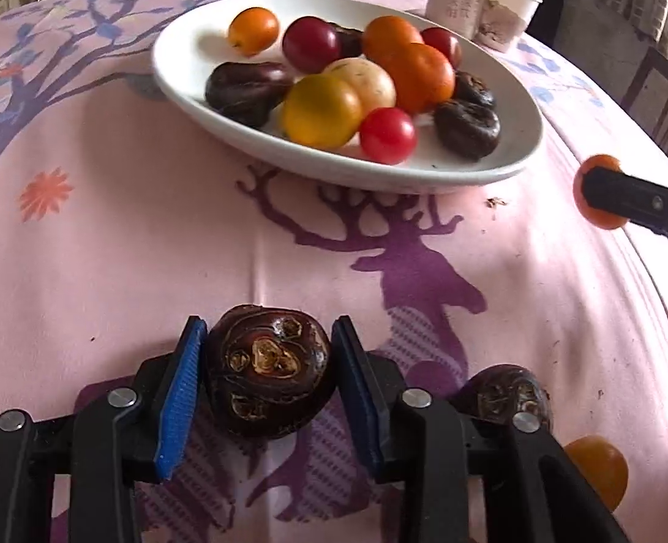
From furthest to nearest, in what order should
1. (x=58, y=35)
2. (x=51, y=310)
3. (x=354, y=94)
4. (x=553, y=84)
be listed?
(x=553, y=84) → (x=58, y=35) → (x=354, y=94) → (x=51, y=310)

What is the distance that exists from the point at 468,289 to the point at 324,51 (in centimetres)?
16.7

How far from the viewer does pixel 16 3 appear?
52.6 centimetres

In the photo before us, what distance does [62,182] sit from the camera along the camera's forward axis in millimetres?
147

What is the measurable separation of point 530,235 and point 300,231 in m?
0.13

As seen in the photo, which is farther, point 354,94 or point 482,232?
point 482,232

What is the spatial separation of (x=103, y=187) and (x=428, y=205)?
159 millimetres

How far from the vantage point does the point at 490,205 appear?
195mm

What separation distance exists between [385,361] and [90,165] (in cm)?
16.6

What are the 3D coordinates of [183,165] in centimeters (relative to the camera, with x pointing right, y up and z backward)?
(-7.2, 5.1, -16.8)

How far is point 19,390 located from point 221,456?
3.03 inches

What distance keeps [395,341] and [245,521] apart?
3.24 inches

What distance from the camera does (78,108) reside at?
0.18m

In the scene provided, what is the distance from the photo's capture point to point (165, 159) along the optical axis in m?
0.17

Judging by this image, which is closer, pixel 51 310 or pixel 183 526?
pixel 183 526

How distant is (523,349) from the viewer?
0.15 meters

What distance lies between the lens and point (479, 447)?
0.07m

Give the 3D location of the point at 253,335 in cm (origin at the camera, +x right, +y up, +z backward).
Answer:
(-2.3, -1.9, -10.7)

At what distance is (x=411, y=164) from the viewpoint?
0.19 metres

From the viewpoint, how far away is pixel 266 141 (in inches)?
5.30

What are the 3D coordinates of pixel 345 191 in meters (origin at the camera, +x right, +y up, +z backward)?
(0.006, 0.038, -0.178)

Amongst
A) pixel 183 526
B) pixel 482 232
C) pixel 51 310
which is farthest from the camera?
pixel 482 232

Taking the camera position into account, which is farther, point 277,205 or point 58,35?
point 58,35
